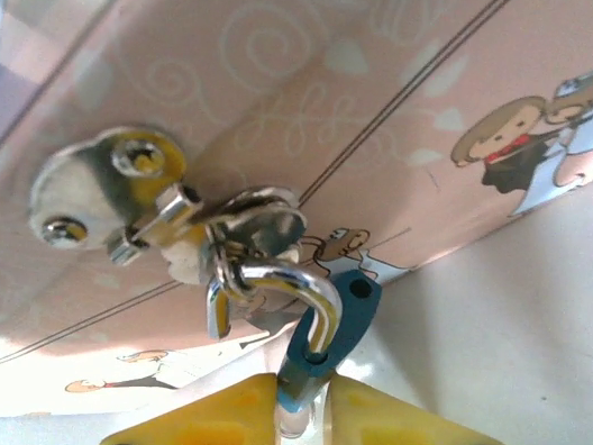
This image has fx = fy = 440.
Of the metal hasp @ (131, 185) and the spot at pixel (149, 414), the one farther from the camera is the spot at pixel (149, 414).
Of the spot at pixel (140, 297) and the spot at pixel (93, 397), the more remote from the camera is the spot at pixel (93, 397).
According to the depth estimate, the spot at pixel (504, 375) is 88 mm from the camera.
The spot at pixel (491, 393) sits 89 mm from the camera.
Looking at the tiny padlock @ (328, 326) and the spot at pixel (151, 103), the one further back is the tiny padlock @ (328, 326).
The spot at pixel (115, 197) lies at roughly 53 mm from the camera.
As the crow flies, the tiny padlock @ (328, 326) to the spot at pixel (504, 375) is 43 mm.
